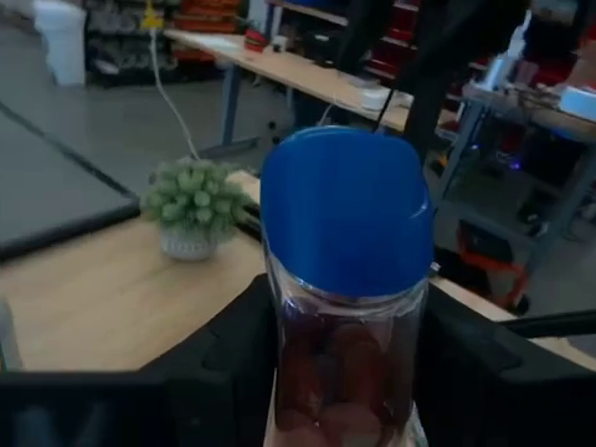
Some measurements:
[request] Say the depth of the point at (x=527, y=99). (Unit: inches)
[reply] around 99.4 in
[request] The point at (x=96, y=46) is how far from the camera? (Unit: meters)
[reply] around 3.910 m
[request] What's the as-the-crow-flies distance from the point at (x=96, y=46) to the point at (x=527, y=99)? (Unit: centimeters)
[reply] around 379.9 cm
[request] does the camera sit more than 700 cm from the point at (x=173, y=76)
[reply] no
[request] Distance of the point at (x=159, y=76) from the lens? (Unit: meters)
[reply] around 4.253 m
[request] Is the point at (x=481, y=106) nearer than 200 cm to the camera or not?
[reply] no
